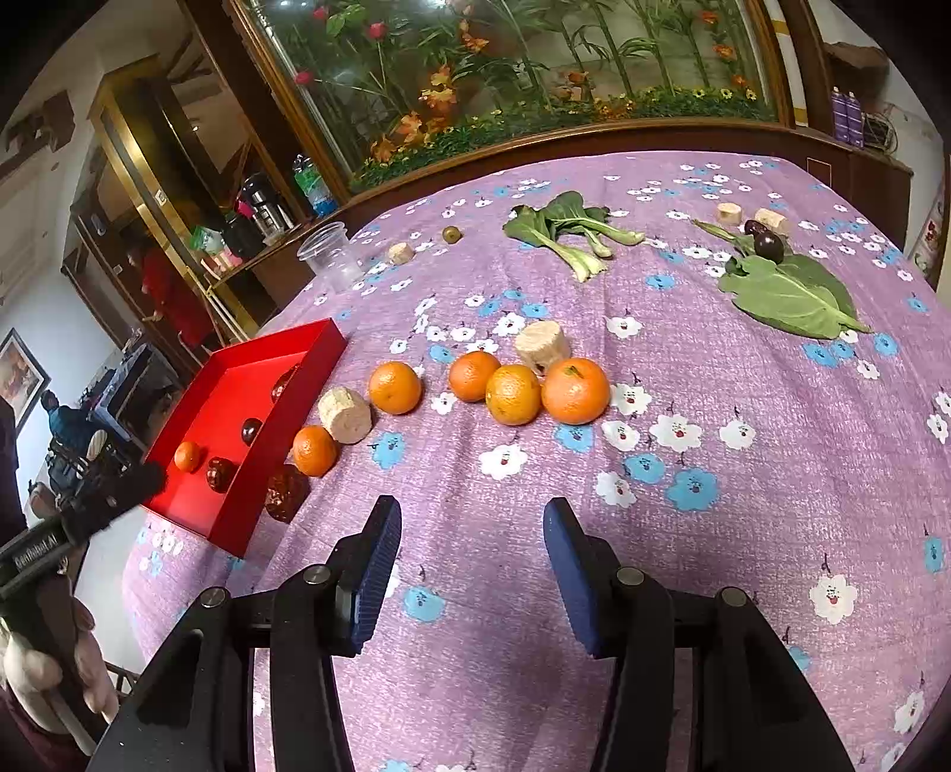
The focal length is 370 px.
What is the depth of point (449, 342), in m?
0.287
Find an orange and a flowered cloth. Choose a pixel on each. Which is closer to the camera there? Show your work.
Orange: pixel (513, 392), depth ≈ 19.0 cm
Flowered cloth: pixel (777, 465), depth ≈ 13.0 cm
Comparison: 13.0 < 19.0
Answer: flowered cloth
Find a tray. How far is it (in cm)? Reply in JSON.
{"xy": [229, 389], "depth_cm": 38.5}
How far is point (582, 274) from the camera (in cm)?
27.4
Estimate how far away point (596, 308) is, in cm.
24.0
